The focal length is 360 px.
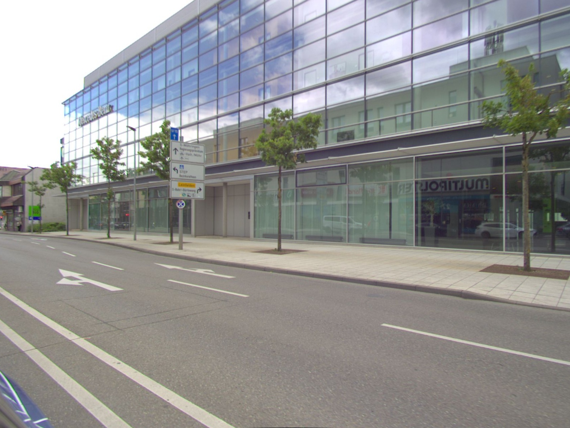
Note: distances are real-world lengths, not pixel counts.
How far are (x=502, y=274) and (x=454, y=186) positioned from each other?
31626mm

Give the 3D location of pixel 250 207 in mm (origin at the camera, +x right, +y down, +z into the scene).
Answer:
(-2261, -409, 23465)

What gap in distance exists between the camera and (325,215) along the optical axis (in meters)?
19.8

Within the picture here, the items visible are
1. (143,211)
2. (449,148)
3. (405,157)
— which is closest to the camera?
(449,148)

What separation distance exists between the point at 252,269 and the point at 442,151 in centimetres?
934

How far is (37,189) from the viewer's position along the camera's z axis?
140 feet

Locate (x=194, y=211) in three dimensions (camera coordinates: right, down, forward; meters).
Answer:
(-7.03, -0.17, 27.92)

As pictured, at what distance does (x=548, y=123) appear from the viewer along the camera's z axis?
9.22 meters

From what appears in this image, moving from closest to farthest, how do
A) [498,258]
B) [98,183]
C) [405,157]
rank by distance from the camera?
[498,258]
[405,157]
[98,183]

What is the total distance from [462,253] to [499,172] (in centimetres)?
410

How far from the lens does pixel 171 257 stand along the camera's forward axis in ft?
52.5

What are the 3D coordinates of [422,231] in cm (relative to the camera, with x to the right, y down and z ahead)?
(617, 76, 1582)

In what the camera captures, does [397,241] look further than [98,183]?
No

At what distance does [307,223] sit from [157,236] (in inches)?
653

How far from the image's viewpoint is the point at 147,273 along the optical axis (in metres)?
11.0

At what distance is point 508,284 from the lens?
821 cm

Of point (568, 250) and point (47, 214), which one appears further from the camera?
point (47, 214)

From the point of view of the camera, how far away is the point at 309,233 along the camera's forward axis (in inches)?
816

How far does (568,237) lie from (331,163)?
10143 mm

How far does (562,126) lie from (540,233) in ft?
19.0

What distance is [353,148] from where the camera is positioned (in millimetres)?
18250

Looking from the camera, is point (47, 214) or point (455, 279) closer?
point (455, 279)

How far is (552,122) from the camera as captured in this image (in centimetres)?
921
